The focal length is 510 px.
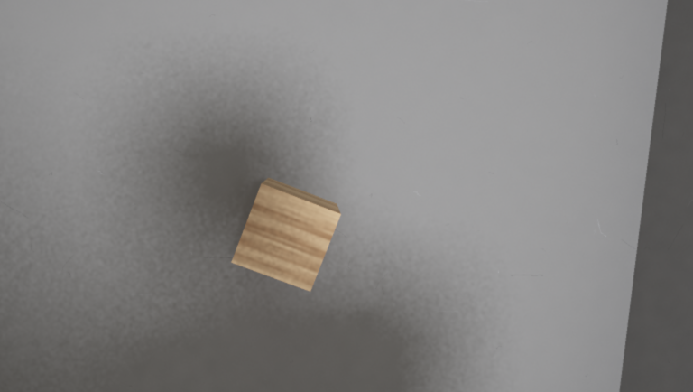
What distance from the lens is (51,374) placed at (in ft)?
0.701

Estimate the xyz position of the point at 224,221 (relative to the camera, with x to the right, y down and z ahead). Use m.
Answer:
(-0.050, 0.011, 0.212)

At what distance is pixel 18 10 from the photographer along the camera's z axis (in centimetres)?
19.8

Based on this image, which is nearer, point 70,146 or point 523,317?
point 70,146

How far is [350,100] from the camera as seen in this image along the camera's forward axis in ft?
0.689

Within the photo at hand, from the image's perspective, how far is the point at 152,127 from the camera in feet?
0.675

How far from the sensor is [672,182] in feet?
0.674

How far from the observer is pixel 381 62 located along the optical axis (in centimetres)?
20.9

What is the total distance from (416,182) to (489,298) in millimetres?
59

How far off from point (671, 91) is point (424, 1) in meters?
0.106

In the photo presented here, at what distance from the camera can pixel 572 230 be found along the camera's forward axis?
22.2 cm

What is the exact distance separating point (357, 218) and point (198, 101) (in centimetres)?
8.0

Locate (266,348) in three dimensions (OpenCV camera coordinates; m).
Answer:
(-0.034, 0.064, 0.219)

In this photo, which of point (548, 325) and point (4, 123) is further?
point (548, 325)

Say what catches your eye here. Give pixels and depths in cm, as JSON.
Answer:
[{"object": "tray", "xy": [375, 101], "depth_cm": 21.1}, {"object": "cube", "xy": [287, 234], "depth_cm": 18.3}]

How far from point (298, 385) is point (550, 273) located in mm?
119

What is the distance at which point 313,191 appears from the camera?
21.3 centimetres
